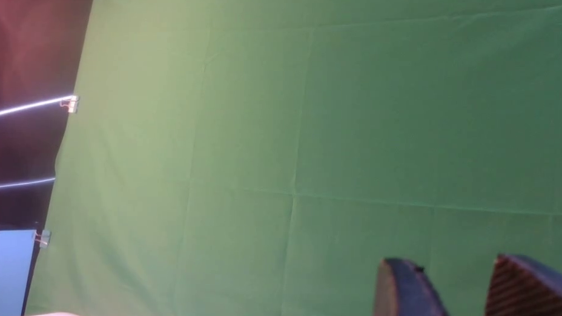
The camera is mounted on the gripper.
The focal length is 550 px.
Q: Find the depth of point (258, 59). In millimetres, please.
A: around 660 millimetres
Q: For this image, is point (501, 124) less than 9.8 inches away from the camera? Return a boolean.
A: false
